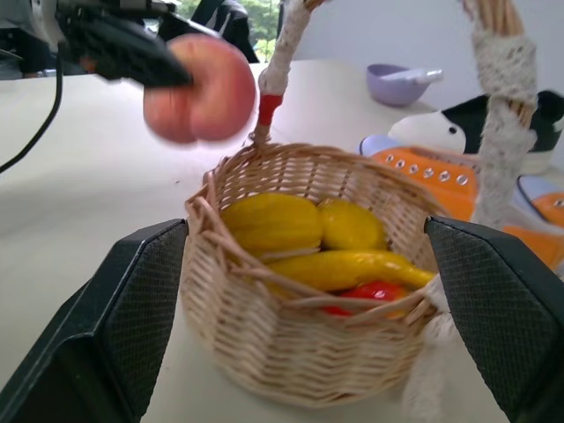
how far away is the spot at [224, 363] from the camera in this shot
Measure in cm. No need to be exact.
Its depth is about 22 centimetres.
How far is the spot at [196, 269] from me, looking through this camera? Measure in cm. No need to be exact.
That's 21 centimetres.
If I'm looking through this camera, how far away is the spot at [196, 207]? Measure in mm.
About 220 millimetres from the camera.
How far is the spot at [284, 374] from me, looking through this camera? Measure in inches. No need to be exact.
8 inches or so.
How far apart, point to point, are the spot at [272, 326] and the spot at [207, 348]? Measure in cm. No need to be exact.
About 7 centimetres.
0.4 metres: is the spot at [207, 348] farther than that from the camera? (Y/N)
N
